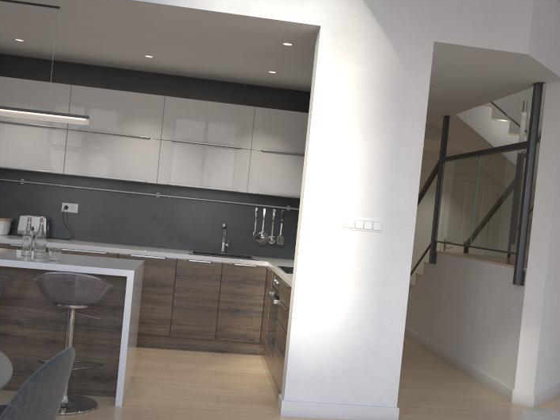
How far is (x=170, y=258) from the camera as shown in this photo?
619cm

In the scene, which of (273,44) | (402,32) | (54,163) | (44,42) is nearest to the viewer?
(402,32)

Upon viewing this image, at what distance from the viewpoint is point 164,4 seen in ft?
14.4

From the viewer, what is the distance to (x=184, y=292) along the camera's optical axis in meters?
6.20

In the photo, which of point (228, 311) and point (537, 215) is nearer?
point (537, 215)

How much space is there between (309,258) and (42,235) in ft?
5.77

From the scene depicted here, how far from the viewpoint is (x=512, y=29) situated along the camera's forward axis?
465cm

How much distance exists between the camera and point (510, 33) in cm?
465

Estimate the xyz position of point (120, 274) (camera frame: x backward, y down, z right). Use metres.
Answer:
(-4.37, 0.40, -0.98)

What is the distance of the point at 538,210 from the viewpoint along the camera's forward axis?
540 cm

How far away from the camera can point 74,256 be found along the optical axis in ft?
16.3

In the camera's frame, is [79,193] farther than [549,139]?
Yes

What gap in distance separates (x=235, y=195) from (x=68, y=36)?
214 centimetres

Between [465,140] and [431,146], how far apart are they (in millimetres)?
1222

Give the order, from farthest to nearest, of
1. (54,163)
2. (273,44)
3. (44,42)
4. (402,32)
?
(54,163)
(44,42)
(273,44)
(402,32)

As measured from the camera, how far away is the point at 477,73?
538 centimetres

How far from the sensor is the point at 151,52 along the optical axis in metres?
5.87

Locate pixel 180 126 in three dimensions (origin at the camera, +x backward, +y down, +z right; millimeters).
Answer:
(-6467, -755, -907)

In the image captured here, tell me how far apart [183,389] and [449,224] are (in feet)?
11.3

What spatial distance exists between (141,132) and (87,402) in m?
2.82

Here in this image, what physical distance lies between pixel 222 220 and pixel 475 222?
2.39 metres

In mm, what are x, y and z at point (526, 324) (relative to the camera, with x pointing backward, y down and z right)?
(-5394, 884, 1906)

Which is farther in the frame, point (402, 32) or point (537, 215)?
point (537, 215)
